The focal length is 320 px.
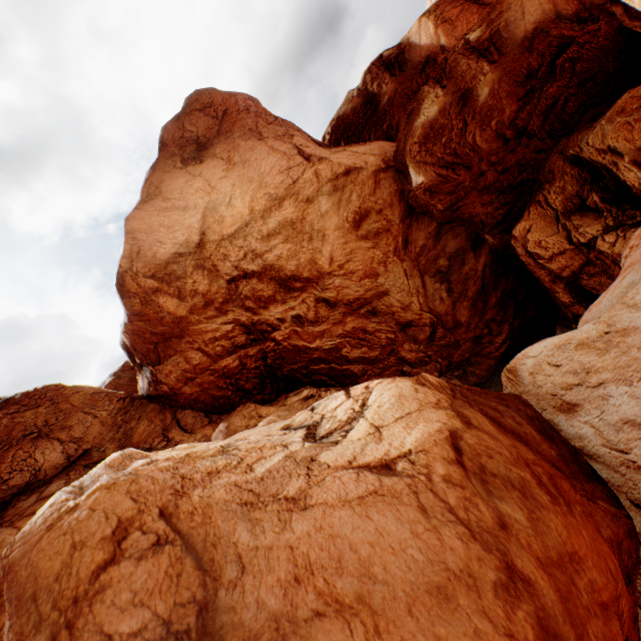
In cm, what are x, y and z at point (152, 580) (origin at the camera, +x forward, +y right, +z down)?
(398, -209, 323)

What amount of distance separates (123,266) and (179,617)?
1519cm

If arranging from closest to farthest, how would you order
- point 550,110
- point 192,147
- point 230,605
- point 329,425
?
1. point 230,605
2. point 329,425
3. point 550,110
4. point 192,147

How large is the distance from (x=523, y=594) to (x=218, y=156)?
1968 centimetres

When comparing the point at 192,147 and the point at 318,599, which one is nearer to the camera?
the point at 318,599

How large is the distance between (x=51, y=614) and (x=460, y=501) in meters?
5.29

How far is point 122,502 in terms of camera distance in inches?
187

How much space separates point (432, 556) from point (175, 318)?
1601 centimetres

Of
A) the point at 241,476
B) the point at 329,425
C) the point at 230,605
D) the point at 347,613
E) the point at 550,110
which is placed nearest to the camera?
the point at 347,613

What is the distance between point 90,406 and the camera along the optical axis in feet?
67.8

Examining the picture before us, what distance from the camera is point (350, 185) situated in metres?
15.9

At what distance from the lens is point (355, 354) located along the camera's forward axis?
17859mm

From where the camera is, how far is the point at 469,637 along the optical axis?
3352 millimetres

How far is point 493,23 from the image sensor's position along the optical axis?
1177 cm

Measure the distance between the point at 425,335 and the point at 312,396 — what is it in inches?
265

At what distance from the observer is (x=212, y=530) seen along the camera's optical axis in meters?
4.53

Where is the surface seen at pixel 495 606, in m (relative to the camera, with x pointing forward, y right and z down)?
(3.57, 1.95, 3.19)

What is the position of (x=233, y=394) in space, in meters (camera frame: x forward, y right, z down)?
(20.81, -5.63, 4.78)

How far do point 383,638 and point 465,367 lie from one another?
17.3m

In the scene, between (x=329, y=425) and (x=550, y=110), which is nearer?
(x=329, y=425)

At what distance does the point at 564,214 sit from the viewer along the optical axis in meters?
11.3

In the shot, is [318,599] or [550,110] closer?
[318,599]

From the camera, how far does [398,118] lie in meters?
27.5
